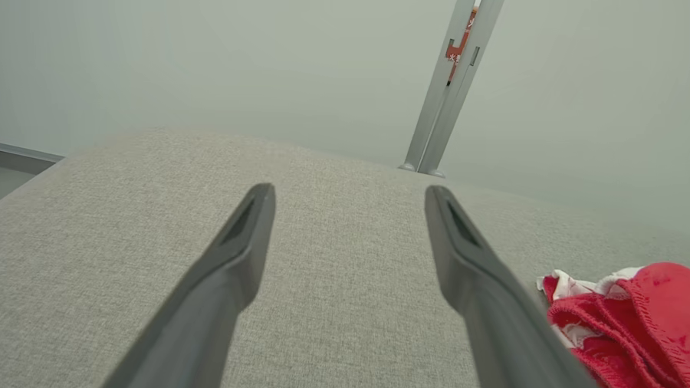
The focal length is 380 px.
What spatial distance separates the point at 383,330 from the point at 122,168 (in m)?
0.296

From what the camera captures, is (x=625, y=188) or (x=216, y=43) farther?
(x=625, y=188)

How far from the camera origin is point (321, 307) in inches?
10.30

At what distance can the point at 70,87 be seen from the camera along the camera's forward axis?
76.8 centimetres

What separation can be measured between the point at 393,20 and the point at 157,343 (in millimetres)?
707

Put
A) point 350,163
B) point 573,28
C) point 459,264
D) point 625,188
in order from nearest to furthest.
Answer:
point 459,264 < point 350,163 < point 573,28 < point 625,188

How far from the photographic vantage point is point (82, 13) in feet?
2.263

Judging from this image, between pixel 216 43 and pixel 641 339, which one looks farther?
pixel 216 43

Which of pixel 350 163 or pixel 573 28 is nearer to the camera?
pixel 350 163

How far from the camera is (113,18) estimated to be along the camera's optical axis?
69.3 cm

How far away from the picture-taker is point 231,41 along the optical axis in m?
0.704

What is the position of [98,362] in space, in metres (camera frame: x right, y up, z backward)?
(-0.136, -0.093, -0.204)

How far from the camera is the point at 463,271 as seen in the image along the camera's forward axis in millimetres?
81

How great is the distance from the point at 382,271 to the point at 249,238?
0.758 ft

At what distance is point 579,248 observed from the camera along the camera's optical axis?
1.308 ft

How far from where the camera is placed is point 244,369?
21.7cm

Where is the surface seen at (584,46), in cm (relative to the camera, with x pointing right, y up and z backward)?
(43.8, 27.0, -66.8)

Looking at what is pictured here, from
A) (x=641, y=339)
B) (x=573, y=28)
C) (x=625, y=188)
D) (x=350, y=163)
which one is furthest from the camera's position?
(x=625, y=188)

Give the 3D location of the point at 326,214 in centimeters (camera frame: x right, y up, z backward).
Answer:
(-1.7, -1.8, -35.2)

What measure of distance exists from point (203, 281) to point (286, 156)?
1.241ft

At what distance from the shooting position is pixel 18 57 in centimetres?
74.0

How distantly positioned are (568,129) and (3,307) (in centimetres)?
86.6

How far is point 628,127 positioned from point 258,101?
744 mm
